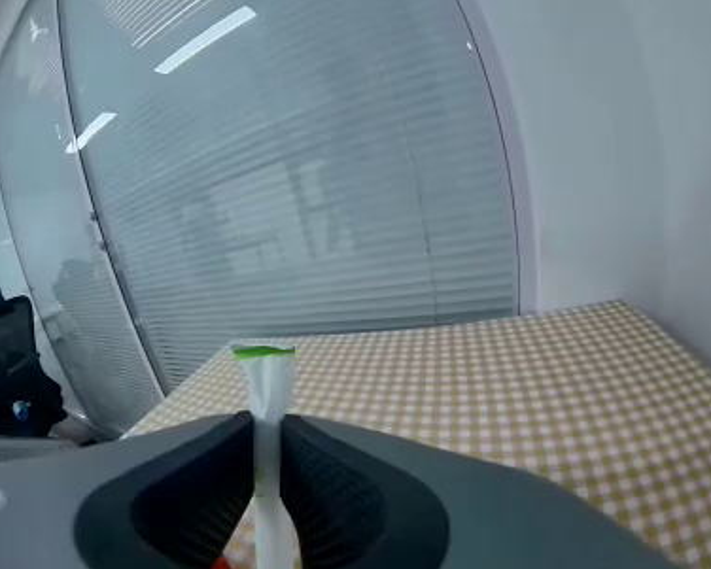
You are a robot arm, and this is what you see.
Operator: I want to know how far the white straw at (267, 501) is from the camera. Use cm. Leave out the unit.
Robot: 9.6
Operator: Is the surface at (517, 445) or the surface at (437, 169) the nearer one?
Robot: surface at (517, 445)
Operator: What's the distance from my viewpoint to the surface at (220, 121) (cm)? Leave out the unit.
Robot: 50.2
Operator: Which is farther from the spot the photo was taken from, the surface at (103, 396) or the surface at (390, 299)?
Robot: surface at (103, 396)
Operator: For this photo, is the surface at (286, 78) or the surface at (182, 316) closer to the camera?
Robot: surface at (286, 78)
